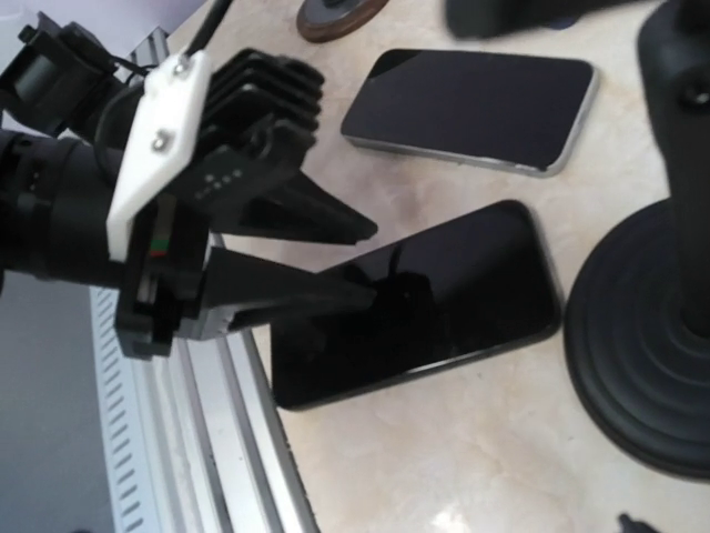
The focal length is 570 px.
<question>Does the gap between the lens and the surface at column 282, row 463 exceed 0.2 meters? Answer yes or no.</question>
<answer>yes</answer>
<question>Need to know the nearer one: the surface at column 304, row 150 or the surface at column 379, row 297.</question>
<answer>surface at column 304, row 150</answer>
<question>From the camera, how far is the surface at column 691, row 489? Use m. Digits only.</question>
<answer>0.174</answer>
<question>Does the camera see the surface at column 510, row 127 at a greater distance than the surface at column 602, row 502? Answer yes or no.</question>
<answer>yes</answer>
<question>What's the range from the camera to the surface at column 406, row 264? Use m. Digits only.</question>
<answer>0.276</answer>
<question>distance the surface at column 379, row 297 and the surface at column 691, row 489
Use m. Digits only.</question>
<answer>0.160</answer>
